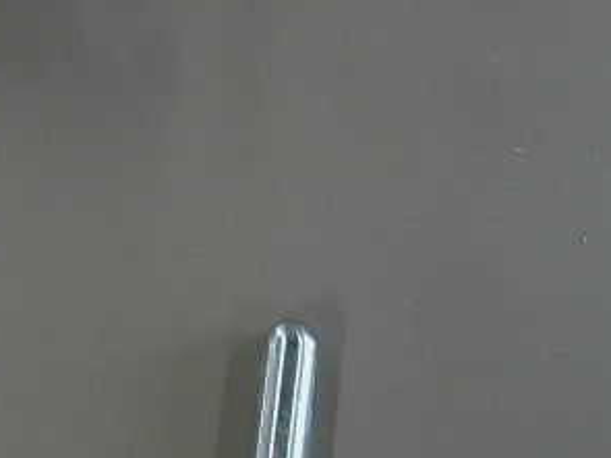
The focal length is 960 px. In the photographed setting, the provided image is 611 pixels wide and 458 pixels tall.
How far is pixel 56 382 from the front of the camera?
0.405 m

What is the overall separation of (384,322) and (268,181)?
0.259 ft

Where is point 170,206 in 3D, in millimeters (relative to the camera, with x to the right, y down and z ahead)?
(-58, -10, 416)

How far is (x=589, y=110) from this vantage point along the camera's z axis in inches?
16.91

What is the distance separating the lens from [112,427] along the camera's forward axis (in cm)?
40.4

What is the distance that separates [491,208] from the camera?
42.2 centimetres

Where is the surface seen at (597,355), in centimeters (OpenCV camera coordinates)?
(12.8, 5.5, 41.7)

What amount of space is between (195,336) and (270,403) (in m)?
0.044

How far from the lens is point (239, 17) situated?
427 mm

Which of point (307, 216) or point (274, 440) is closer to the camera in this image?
point (274, 440)

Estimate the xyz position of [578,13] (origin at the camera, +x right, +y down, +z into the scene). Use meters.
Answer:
(0.123, -0.097, 0.435)

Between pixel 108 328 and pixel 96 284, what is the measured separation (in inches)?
0.75

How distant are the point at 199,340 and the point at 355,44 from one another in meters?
0.146

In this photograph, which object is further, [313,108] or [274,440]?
[313,108]

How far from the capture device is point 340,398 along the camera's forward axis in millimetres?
410

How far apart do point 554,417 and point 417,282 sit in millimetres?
83

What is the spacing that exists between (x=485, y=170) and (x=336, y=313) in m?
0.091

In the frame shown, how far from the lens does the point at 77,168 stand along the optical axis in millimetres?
416

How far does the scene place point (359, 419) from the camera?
1.342 feet

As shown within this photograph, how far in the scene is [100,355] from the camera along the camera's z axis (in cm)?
40.7
